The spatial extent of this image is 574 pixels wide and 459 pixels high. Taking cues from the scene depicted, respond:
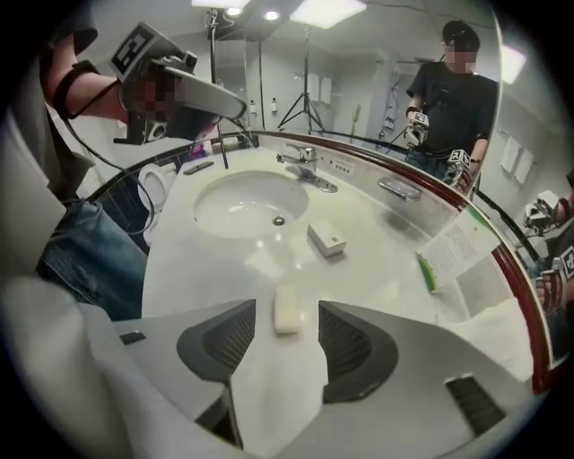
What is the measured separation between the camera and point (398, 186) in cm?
26.7

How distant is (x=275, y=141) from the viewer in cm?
74.8

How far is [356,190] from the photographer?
0.416m

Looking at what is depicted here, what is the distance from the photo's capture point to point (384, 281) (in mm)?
184

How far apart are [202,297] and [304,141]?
2.162 ft

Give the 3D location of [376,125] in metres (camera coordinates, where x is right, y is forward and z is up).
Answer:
(1.222, 1.393, 1.503)

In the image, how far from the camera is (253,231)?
0.467 meters

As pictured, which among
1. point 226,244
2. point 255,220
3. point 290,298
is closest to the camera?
point 290,298

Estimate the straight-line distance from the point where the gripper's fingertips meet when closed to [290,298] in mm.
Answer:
54

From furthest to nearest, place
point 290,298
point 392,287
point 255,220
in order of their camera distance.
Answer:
1. point 255,220
2. point 392,287
3. point 290,298

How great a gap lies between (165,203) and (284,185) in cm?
43.7

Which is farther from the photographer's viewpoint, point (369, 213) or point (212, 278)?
point (369, 213)

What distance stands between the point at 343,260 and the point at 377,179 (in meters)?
0.290

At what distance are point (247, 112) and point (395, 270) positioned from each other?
1.887 meters

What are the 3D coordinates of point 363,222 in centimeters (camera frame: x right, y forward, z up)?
(17.7, 29.5, 2.2)

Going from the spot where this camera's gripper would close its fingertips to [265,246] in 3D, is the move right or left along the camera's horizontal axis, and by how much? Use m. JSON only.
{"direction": "left", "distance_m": 0.037}

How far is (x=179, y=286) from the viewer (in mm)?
169

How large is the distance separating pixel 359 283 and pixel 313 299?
7.7 cm

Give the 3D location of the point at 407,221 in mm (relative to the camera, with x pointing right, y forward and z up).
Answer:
(325, 299, 28)

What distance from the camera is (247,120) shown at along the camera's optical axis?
4.172 ft

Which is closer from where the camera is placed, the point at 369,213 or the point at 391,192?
the point at 391,192

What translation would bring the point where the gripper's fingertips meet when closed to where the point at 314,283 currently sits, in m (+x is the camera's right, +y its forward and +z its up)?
(0.044, 0.081, -0.023)

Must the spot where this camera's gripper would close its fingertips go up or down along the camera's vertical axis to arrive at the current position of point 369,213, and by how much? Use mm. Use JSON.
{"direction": "up", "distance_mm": 101}

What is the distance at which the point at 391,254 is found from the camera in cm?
22.5

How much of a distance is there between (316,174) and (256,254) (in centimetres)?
38.9

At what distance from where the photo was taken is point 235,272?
0.197 m

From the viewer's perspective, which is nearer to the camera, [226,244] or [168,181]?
[226,244]
